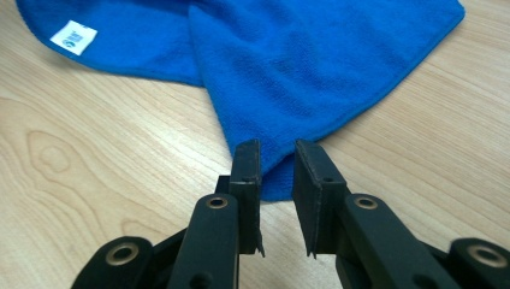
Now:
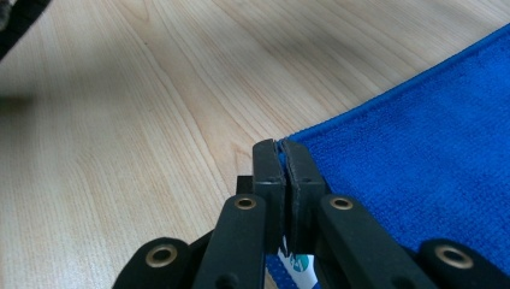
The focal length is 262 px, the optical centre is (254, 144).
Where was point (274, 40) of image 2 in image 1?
out of view
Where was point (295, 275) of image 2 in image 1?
out of view
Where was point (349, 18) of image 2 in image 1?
out of view
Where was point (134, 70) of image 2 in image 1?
out of view
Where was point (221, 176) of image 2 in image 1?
out of view
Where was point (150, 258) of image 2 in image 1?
on the gripper
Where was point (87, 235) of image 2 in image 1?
out of view
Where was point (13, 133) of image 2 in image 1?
out of view
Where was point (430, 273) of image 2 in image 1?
on the gripper
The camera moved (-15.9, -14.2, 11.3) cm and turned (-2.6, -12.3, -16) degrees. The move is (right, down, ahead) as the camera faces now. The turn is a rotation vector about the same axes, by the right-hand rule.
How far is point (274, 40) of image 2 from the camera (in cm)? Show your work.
Same point in image 1: out of view, so can't triangulate
Depth by eye ≈ 18.5 cm
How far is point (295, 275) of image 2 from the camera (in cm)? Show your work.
Same point in image 1: out of view, so can't triangulate
Depth by eye ≈ 8.7 cm
